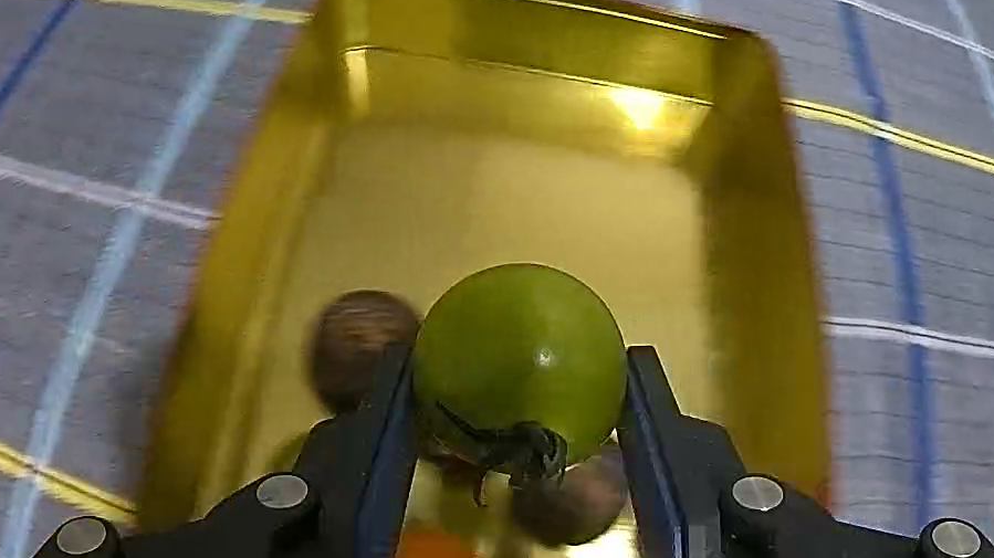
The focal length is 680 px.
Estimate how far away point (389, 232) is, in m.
0.24
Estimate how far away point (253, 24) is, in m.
0.29
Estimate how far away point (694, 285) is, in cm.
24.1
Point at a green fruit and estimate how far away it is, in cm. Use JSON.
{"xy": [515, 353], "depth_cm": 9.6}
